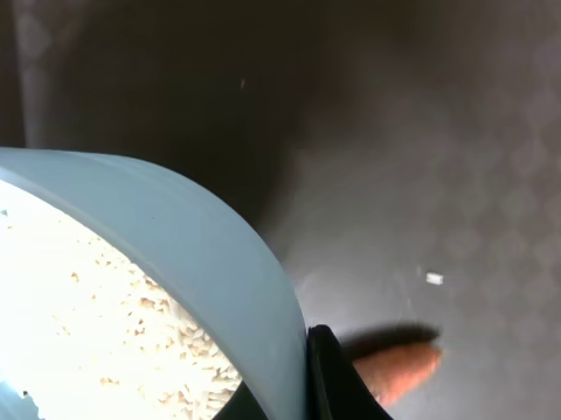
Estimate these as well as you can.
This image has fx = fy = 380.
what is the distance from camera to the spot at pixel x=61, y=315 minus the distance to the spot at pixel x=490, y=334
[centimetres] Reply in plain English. Roughly -6.3 centimeters.
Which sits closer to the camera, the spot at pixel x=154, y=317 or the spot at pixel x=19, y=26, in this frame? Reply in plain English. Pretty sure it's the spot at pixel x=154, y=317.
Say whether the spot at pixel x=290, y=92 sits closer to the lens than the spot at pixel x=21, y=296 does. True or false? false
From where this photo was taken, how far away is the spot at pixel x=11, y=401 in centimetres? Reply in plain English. 10.3 centimeters.
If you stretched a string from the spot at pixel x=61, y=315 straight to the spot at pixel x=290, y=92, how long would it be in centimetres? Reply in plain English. Looks like 9.9 centimeters.
